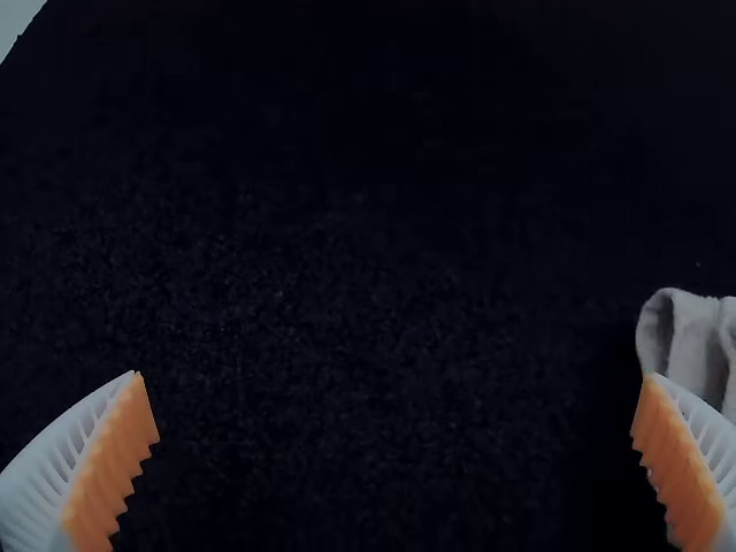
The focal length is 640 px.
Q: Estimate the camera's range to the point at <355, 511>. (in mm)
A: 166 millimeters
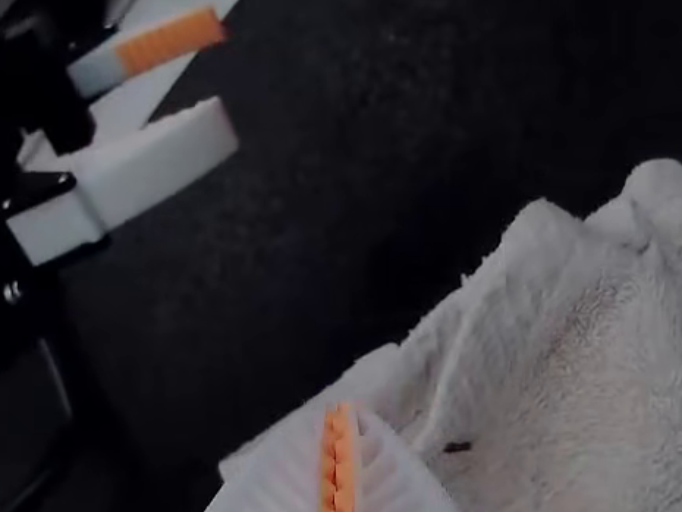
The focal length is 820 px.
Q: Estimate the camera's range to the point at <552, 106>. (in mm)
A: 228 millimeters
